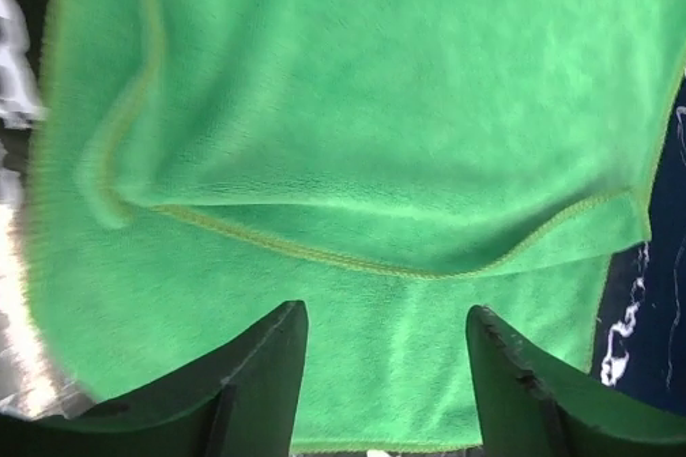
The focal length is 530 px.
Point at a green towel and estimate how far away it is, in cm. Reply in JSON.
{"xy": [392, 125], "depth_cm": 24.5}
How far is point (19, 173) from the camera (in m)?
0.198
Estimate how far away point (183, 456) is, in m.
0.067
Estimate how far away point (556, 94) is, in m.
0.283
